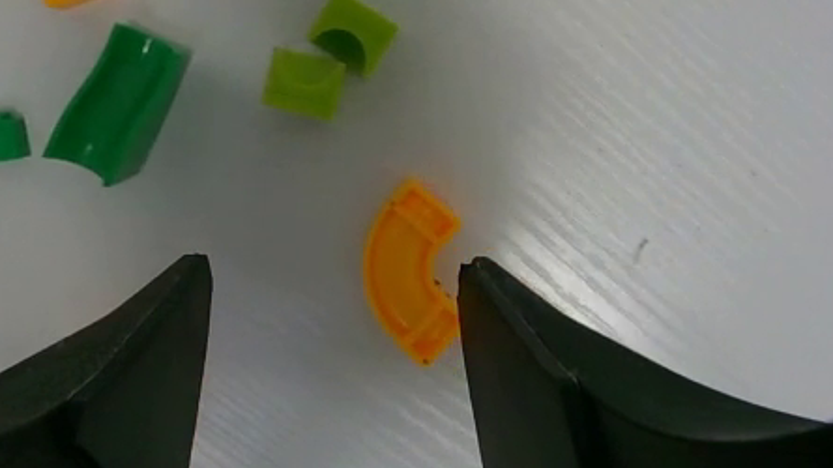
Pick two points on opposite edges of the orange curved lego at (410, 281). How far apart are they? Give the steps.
True span: about 4.2 cm
Endpoints: (409, 354), (412, 180)
Span in pixels = sqrt((412 - 409)^2 + (354 - 180)^2) = 174 px
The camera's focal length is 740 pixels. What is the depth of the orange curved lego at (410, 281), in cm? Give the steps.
Depth = focal length * true span / span in pixels = 740 * 4.2 / 174 = 17.9 cm
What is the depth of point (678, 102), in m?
0.168
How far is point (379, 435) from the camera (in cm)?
18.2
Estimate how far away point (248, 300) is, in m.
0.179
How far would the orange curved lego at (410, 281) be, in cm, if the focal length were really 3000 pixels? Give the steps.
Depth = focal length * true span / span in pixels = 3000 * 4.2 / 174 = 72.4 cm
